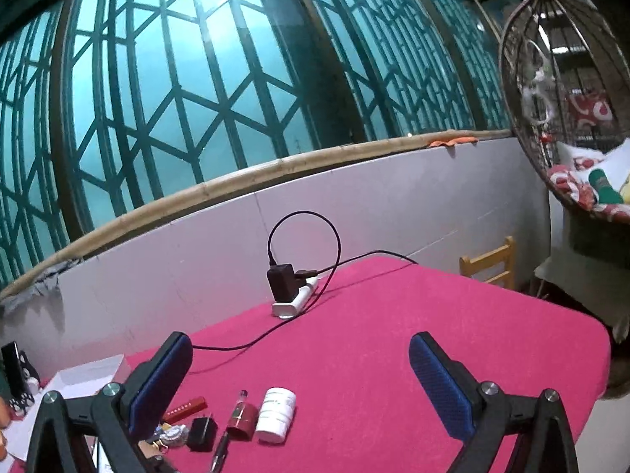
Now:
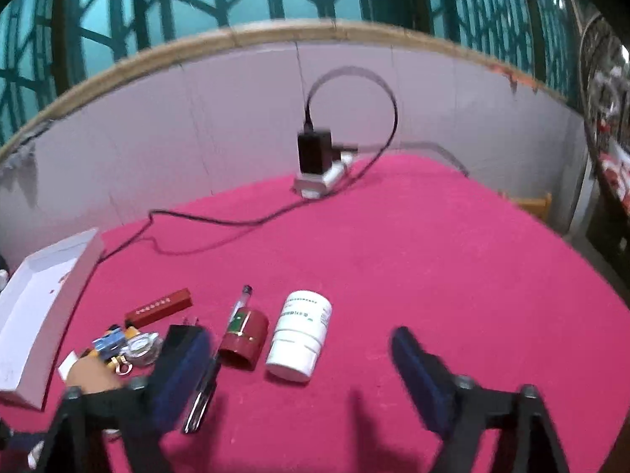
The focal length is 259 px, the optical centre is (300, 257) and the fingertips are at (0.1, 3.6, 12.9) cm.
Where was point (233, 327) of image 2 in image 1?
[235, 414]
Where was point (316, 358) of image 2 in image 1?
[287, 427]
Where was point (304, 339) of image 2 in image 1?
[276, 415]
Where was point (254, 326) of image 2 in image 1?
[248, 412]
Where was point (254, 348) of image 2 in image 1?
[249, 426]
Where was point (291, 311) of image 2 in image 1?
[267, 400]
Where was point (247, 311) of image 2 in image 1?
[243, 404]
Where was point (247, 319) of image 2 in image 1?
[243, 409]
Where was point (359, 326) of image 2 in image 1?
[318, 404]
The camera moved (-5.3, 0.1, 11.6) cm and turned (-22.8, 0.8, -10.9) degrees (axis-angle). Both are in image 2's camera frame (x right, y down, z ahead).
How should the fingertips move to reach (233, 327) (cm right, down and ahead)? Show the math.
Match in image 1: (235, 414)
Lens distortion: too large to triangulate
Depth by eye ~ 18.1 cm
Right of the camera ~ -4.9 cm
Down from the camera ~ 5.2 cm
Offset = (right, down, depth) - fingertips = (-4.9, 5.2, 18.1) - (0.1, 3.6, 12.9) = (-5.0, 1.6, 5.2) cm
Would the fingertips close on that exact spot? no
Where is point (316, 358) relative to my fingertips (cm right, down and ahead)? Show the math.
Match in image 1: (287, 427)
Lens distortion: too large to triangulate
Depth by eye ~ 16.6 cm
Right of the camera ~ 1.1 cm
Down from the camera ~ 6.9 cm
Offset = (right, down, depth) - fingertips = (1.1, 6.9, 16.6) - (0.1, 3.6, 12.9) = (1.0, 3.3, 3.7) cm
Would the fingertips close on that exact spot? no
